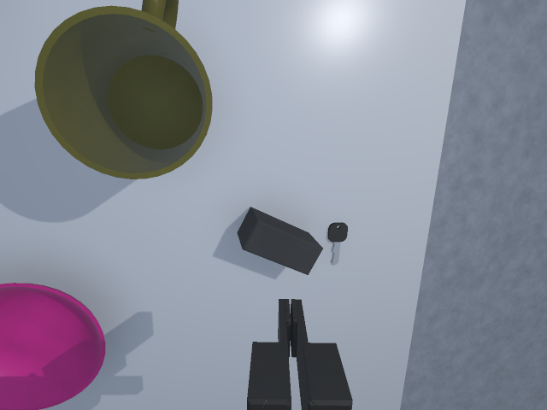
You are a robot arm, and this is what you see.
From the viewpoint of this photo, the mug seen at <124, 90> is 23.1cm away.
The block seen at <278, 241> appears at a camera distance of 25.5cm.
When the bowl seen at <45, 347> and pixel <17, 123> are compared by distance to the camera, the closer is pixel <17, 123>.
